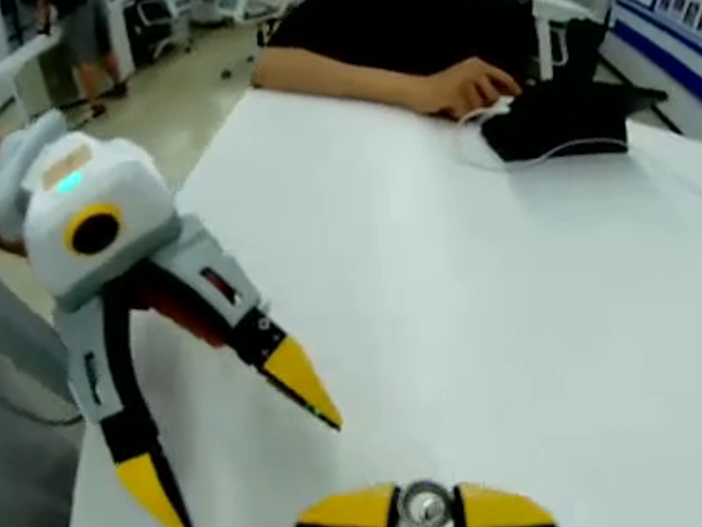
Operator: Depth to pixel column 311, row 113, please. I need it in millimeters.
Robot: 519 millimetres
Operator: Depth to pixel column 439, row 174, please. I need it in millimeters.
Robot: 414 millimetres
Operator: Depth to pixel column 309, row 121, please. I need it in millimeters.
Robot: 503 millimetres
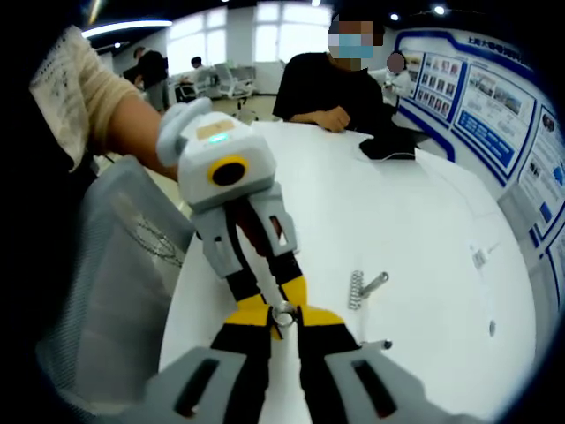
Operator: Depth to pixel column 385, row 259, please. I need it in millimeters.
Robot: 257 millimetres
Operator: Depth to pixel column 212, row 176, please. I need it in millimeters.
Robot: 110 millimetres
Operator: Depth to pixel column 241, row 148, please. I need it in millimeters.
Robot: 104 millimetres
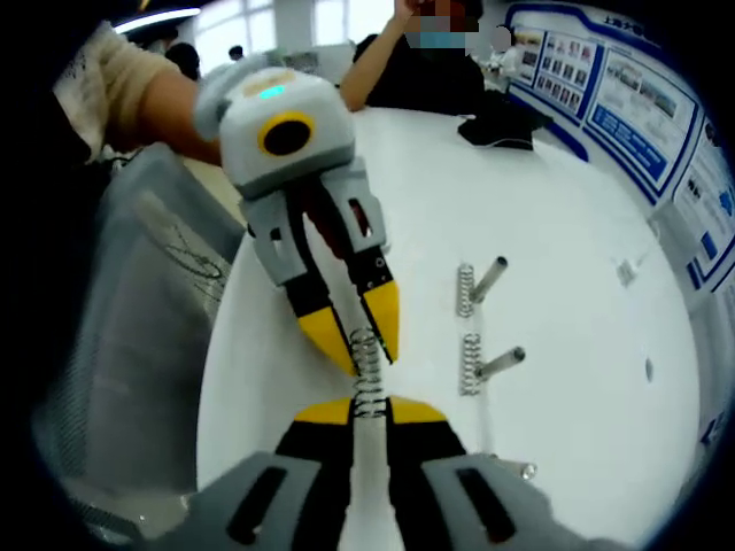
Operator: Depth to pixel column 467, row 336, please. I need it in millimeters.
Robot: 198 millimetres
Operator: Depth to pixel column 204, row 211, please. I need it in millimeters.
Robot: 212 millimetres
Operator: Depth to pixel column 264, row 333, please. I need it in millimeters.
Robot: 195 millimetres
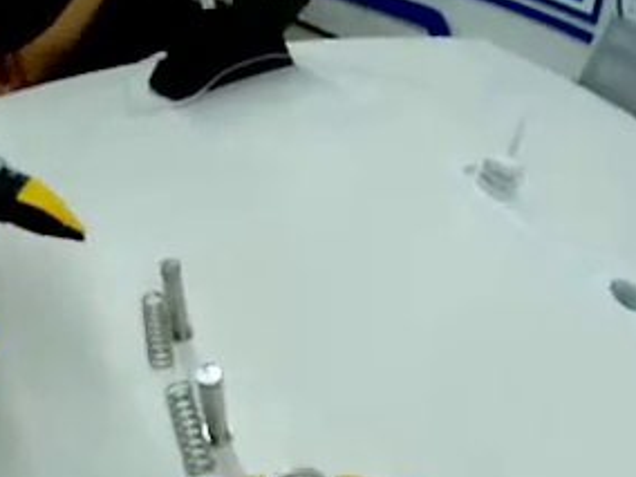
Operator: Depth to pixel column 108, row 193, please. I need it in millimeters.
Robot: 394 millimetres
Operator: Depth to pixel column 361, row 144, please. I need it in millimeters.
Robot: 503 millimetres
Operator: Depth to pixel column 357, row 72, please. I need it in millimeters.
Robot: 701 millimetres
